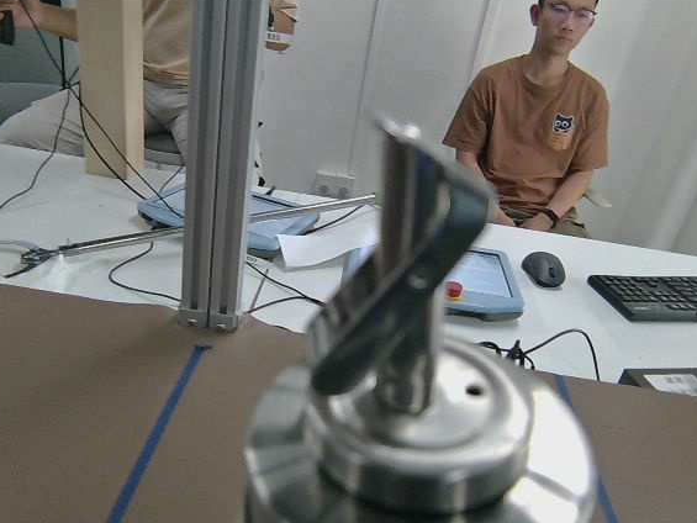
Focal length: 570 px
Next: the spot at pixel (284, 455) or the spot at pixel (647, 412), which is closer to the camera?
The spot at pixel (284, 455).
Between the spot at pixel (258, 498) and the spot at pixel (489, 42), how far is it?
238.7 centimeters.
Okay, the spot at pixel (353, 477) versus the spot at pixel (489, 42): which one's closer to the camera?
The spot at pixel (353, 477).
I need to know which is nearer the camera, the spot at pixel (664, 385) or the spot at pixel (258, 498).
The spot at pixel (258, 498).
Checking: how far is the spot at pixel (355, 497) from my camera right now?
15.2 centimeters.
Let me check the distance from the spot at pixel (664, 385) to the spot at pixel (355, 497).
71.0 centimeters.
